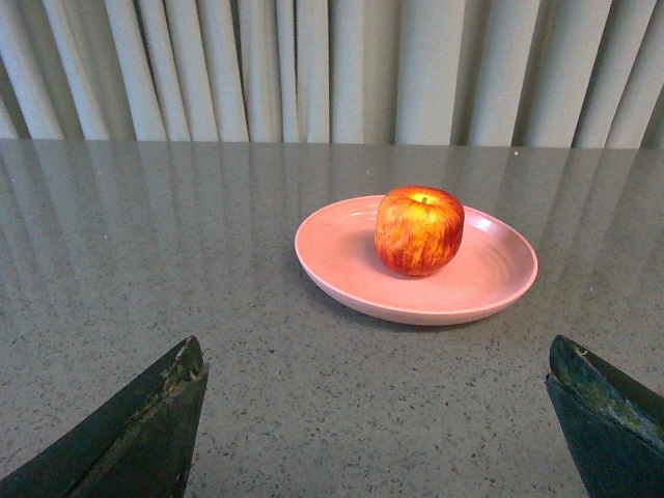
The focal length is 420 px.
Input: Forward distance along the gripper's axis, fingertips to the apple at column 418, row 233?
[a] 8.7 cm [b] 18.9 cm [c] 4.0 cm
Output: [b]
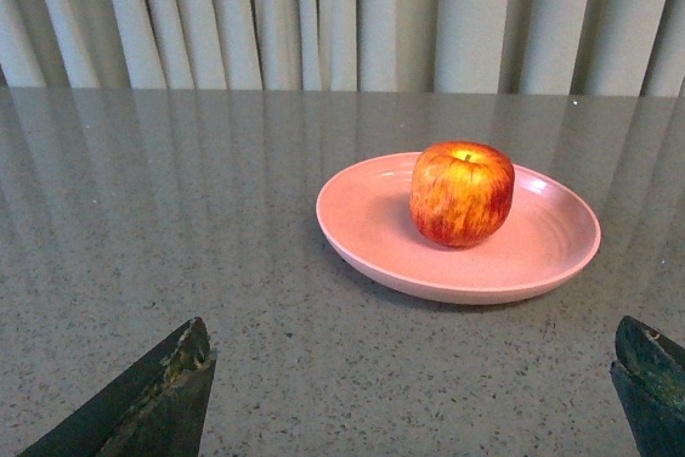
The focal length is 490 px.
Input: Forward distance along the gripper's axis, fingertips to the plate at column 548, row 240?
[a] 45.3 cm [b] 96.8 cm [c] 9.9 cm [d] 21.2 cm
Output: [d]
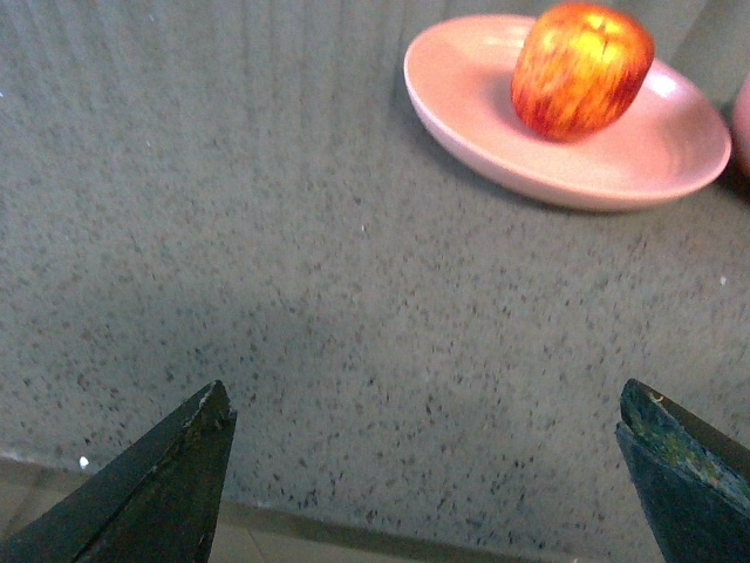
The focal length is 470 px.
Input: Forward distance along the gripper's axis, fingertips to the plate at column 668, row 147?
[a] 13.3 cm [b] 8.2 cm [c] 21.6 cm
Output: [c]
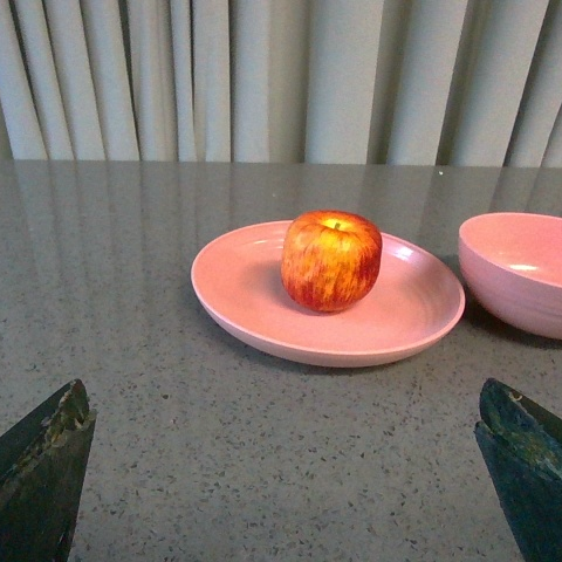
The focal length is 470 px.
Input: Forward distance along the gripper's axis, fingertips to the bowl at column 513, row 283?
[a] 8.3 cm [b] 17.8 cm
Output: [b]
